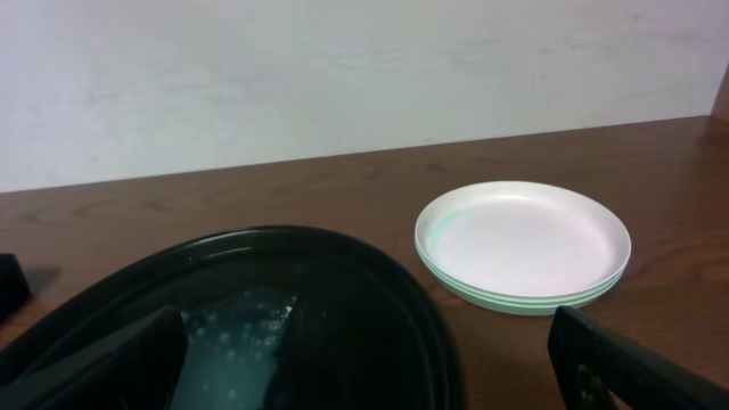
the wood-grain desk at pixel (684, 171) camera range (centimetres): 45.3
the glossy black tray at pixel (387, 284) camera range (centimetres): 33.1
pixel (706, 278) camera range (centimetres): 30.6
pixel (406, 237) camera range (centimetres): 40.3
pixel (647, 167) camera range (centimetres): 47.0
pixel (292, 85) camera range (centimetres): 55.6
